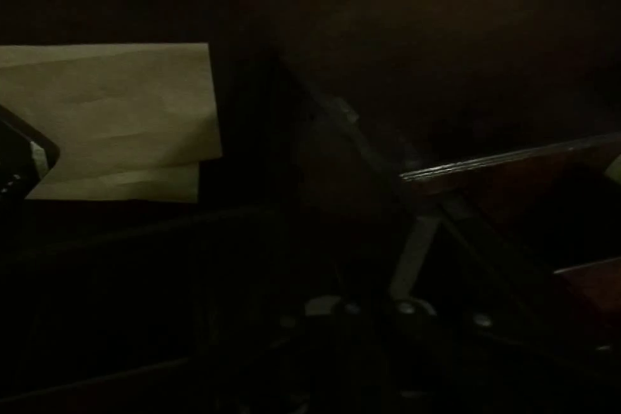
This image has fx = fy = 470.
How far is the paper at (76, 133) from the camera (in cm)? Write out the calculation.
True size ≈ 11.2 cm
Endpoints: (76, 45), (76, 199)
Size in pixels = 199 - 45 = 154 px
Distance from the camera = focal length * true size / size in pixels = 470 * 11.2 / 154 = 34.2 cm
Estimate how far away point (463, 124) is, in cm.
38.1
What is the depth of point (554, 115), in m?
0.392
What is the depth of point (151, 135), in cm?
33.3
